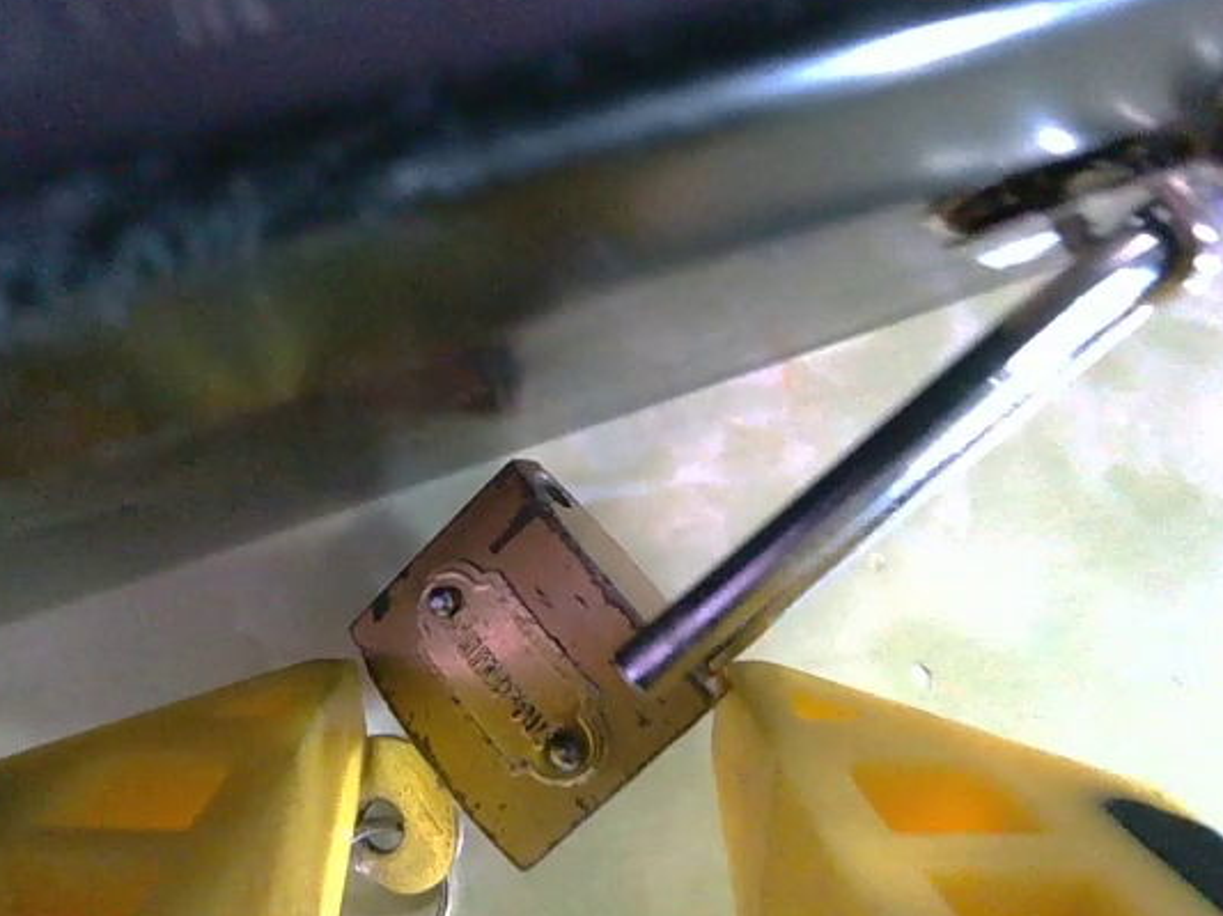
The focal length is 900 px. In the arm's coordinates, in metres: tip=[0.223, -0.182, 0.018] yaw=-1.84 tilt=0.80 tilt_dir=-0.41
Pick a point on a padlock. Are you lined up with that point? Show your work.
Padlock: pixel (519, 664)
Where the gripper would land if lowered vertically: (535, 651)
Offset right in the image ≈ -0.003 m
Offset up in the image ≈ -0.001 m
Image right, in the arm's axes = (cos(yaw), sin(yaw)) = (cos(-1.84), sin(-1.84)) = (-0.266, -0.964)
Image up, in the arm's axes = (-sin(yaw), cos(yaw)) = (0.964, -0.266)
Move = offset right * image right + offset up * image up = -0.003 * (-0.266, -0.964) + (-0.001) * (0.964, -0.266) = (0.000, 0.003) m
Target = tip + move = (0.223, -0.182) + (0.000, 0.003) = (0.223, -0.179) m
Length of the move = sqrt(0.000^2 + 0.003^2) = 0.003 m
Lined up (within 0.02 m)? 0.003 < 0.02, so yes
